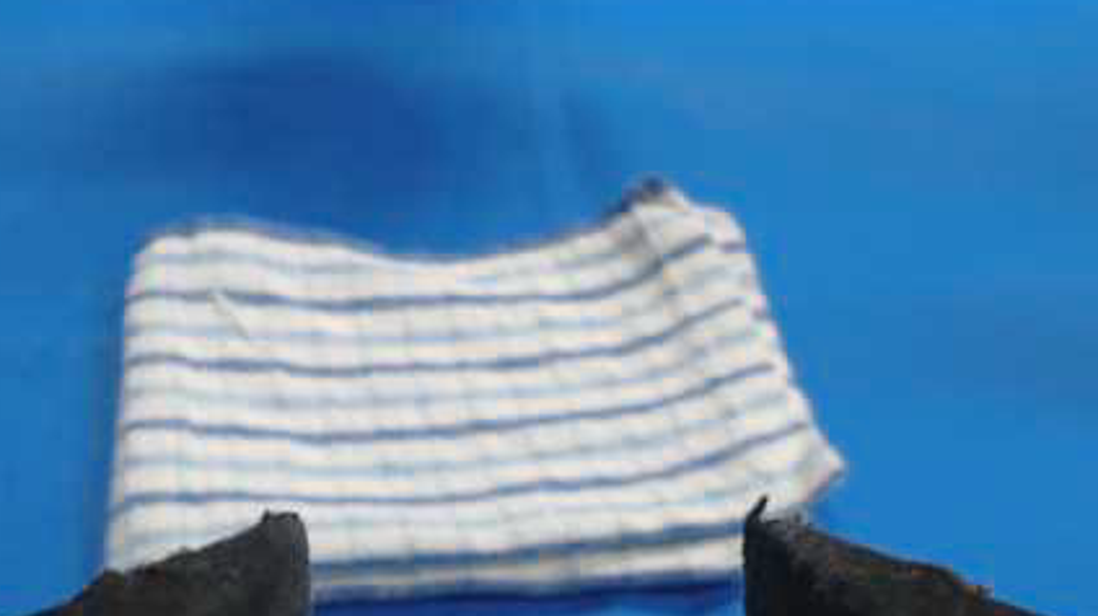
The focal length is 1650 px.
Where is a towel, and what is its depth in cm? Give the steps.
Position in the image: (558, 412)
Opposite edges: (120, 421), (792, 373)
Size in the image = sqrt((792 - 120)^2 + (421 - 373)^2) = 674 px
Real size ≈ 18.2 cm
Depth = focal length * real size / size in the image = 1650 * 18.2 / 674 = 44.6 cm
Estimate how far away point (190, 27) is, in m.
0.626
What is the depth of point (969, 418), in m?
0.463
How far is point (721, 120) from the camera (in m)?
0.582
